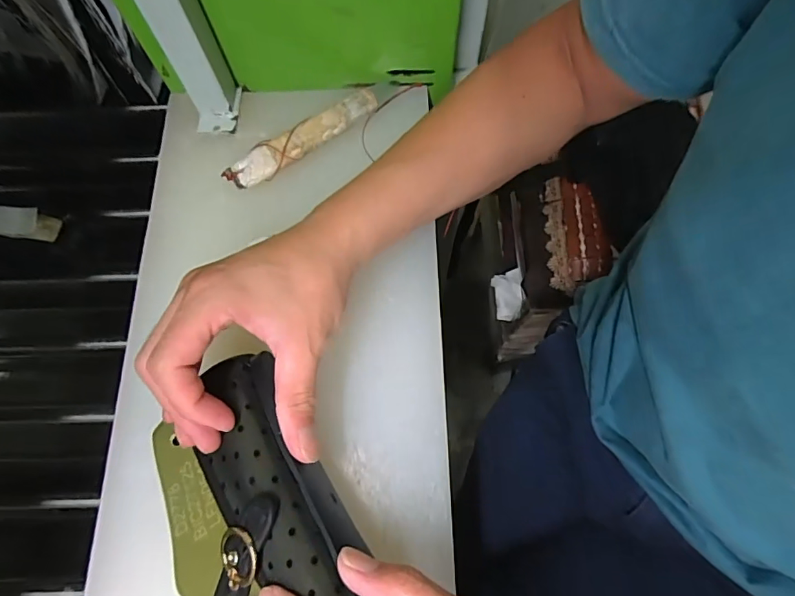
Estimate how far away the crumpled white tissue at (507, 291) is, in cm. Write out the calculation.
Edges: (505, 273), (513, 321)
Actual size ≈ 8.6 cm
Apparent size = √((513 − 505)² + (321 − 273)²) = 49 px
Focal length ≈ 480 px
Distance from the camera = focal length × actual size ÷ apparent size = 480 × 8.6 ÷ 49 = 84.2 cm
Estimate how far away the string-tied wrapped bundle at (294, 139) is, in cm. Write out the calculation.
Edges: (232, 182), (371, 91)
Actual size ≈ 14.4 cm
Apparent size = √((371 − 232)² + (182 − 91)²) = 166 px
Distance from the camera = focal length × actual size ÷ apparent size = 480 × 14.4 ÷ 166 = 41.6 cm
